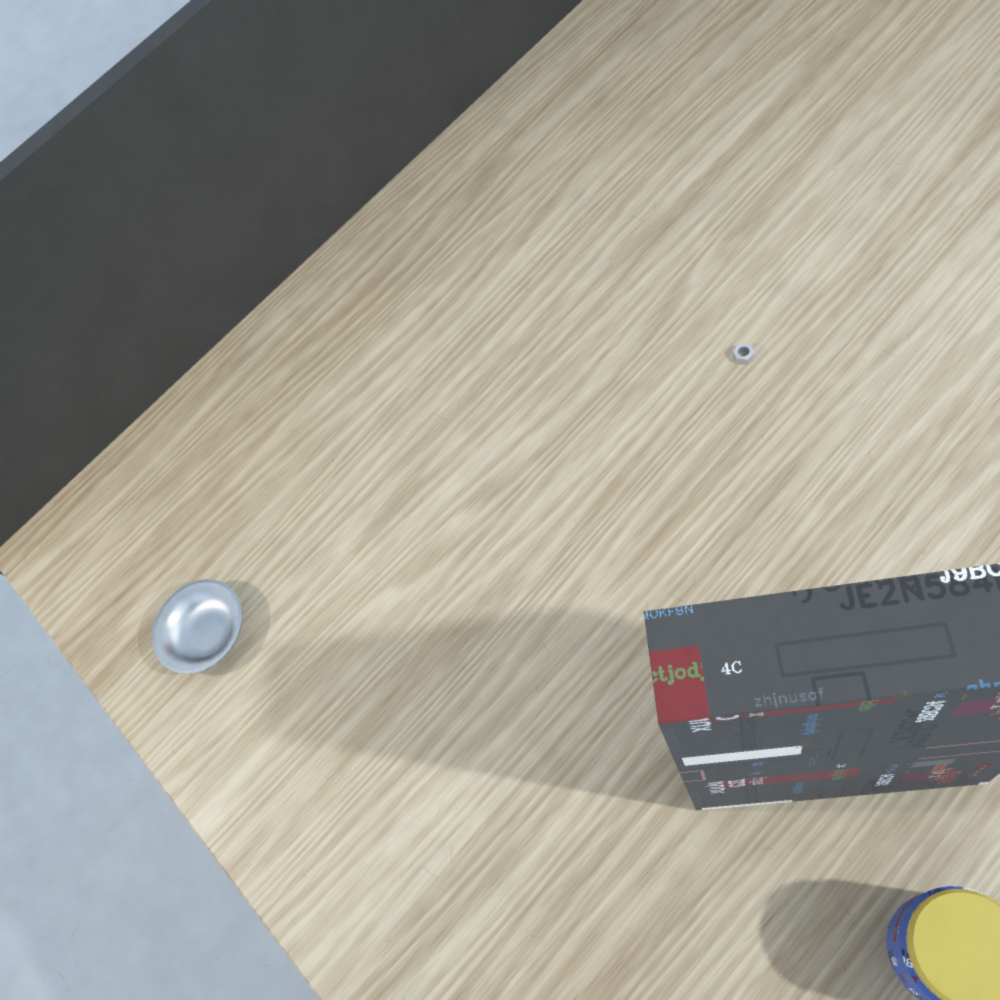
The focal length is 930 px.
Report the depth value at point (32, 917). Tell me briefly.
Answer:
It's 147.2 cm away.
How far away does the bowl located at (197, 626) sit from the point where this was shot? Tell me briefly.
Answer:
That's 83.3 cm.
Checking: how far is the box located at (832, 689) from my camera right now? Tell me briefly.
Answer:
It's roughly 41.2 cm from the lens.
